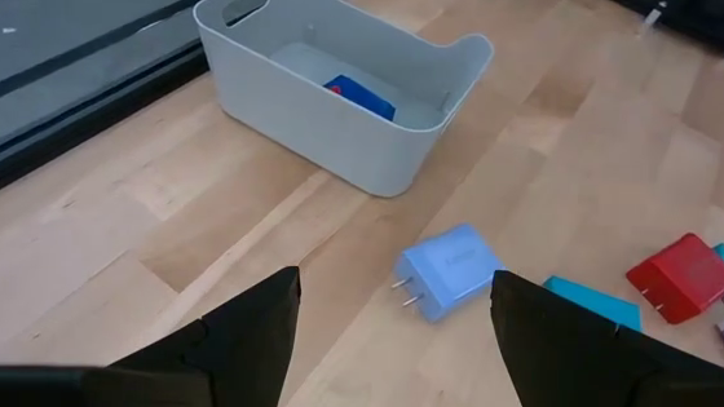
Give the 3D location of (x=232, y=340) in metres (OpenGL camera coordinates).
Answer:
(-0.021, -0.022, -0.066)

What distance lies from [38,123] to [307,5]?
0.237 meters

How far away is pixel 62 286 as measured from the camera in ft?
0.809

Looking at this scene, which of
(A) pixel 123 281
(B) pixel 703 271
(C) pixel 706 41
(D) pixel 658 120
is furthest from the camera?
(C) pixel 706 41

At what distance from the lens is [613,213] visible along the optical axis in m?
0.355

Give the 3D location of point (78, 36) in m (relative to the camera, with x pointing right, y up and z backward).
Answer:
(-1.125, 0.660, -1.635)

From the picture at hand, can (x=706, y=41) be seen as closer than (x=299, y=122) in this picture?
No

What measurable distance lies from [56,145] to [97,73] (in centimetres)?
152.3

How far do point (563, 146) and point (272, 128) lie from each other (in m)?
0.267

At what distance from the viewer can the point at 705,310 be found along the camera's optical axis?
1.022 ft

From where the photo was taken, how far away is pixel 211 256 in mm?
274

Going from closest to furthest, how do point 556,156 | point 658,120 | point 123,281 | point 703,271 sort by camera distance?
point 123,281
point 703,271
point 556,156
point 658,120

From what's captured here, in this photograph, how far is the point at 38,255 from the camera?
255 millimetres

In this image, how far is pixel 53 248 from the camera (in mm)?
259

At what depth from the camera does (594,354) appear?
6.5 centimetres

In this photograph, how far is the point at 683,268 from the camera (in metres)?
0.297

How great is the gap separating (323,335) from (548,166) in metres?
0.253

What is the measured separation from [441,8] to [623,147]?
0.261 metres

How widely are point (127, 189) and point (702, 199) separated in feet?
1.596

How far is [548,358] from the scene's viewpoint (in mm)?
78

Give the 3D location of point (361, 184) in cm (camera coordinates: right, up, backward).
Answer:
(-0.1, 1.5, -31.9)

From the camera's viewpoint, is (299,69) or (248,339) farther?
(299,69)
